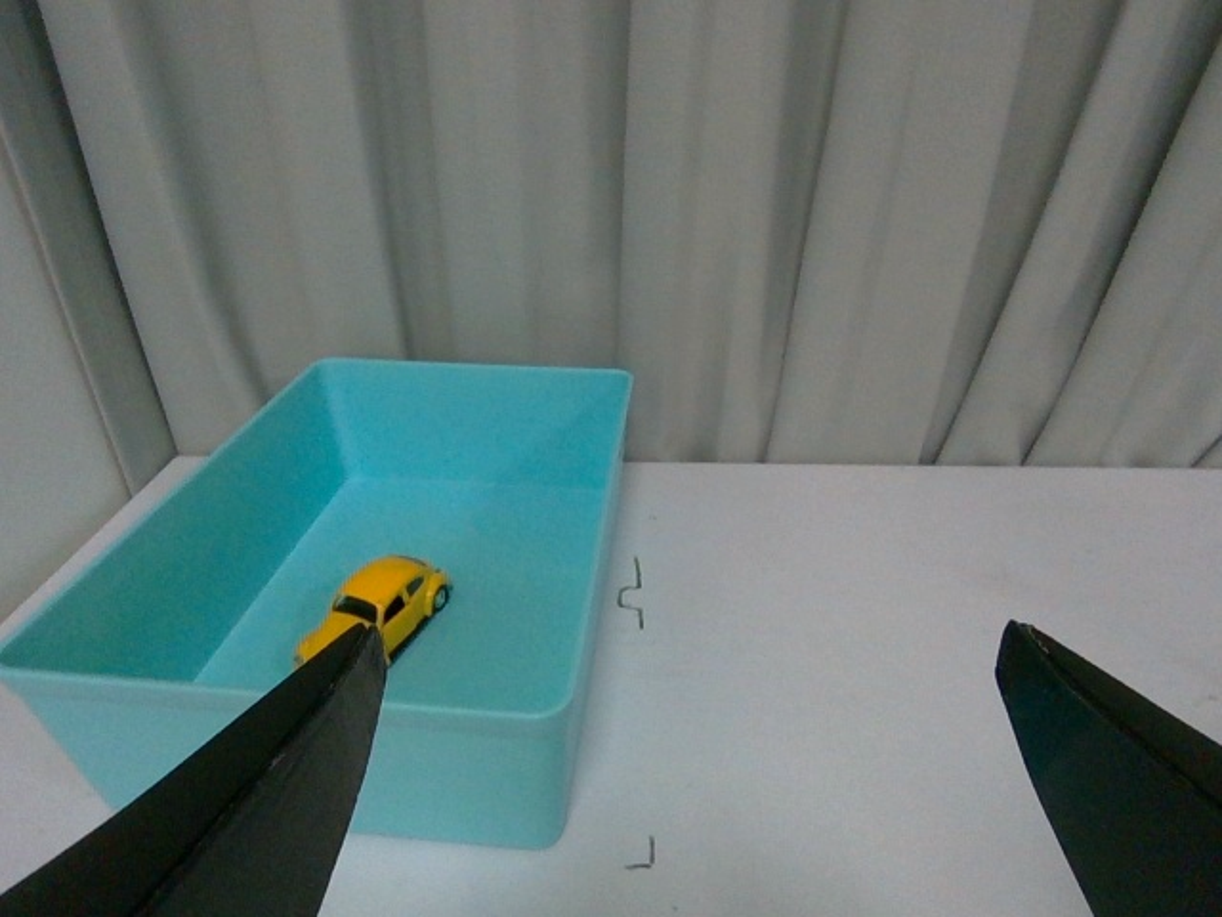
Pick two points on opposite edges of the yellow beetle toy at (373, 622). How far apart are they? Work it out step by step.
Physical size ~ 4.7 cm
Edges: (340, 588), (399, 648)
Size in the image = sqrt((399 - 340)**2 + (648 - 588)**2) = 84 px
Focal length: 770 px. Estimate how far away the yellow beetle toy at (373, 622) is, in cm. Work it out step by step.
Depth = focal length * physical size / size in the image = 770 * 4.7 / 84 = 43.1 cm
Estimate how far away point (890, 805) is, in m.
0.369
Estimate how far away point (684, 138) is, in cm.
44.9
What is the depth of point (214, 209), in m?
0.488
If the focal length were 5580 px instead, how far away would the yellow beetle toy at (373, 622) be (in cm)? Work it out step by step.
Depth = focal length * physical size / size in the image = 5580 * 4.7 / 84 = 312.2 cm
